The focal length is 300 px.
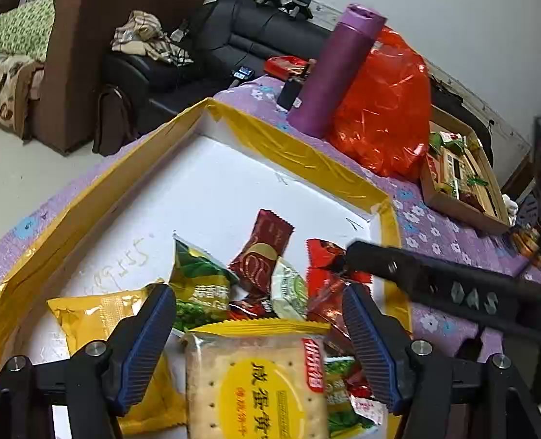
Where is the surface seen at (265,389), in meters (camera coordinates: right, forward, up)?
(-0.002, 0.124, -0.080)

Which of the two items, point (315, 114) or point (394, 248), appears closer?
point (394, 248)

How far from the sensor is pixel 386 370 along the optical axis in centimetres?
7.4

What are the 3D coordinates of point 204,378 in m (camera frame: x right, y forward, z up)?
(-0.029, 0.118, -0.071)

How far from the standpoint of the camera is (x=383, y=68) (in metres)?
0.402

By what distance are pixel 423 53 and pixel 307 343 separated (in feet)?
6.070

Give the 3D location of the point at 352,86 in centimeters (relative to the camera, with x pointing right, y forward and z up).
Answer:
(13.6, 44.2, 21.6)

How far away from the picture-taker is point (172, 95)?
3.740ft

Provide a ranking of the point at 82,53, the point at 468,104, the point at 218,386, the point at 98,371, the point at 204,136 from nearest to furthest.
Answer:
the point at 98,371, the point at 218,386, the point at 204,136, the point at 82,53, the point at 468,104

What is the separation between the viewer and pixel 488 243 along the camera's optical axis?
44.2 cm

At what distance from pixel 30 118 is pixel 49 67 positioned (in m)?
0.358

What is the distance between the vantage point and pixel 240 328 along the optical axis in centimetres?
14.3

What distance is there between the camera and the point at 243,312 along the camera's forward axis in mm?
164

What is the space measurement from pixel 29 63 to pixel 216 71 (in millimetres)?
987

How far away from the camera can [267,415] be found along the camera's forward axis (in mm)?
117

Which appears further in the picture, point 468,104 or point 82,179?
point 468,104

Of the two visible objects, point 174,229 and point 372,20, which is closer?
point 174,229

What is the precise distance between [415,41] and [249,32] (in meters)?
0.958

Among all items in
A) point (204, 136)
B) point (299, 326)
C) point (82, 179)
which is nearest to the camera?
point (299, 326)

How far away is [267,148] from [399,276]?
21.4 cm

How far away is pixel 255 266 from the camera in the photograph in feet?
0.682

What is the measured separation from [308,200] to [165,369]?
0.230m

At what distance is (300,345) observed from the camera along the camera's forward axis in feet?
0.477
